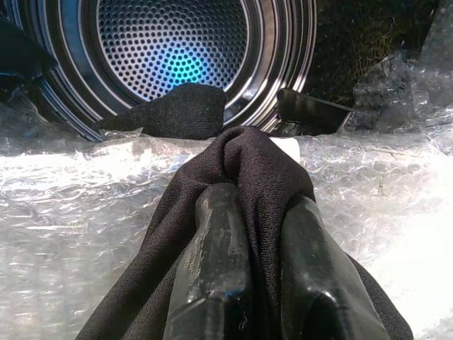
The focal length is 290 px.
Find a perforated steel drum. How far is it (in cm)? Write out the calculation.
Location: (123, 52)
Endpoints: (55, 69), (308, 69)
Size in the image = 308 − 55 = 253 px
Physical size ≈ 53.1 cm
Depth = focal length × physical size ÷ size in the image = 290 × 53.1 ÷ 253 = 60.9 cm
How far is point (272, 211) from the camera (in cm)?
7.1
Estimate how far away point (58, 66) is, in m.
0.572
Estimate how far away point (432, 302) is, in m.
0.169
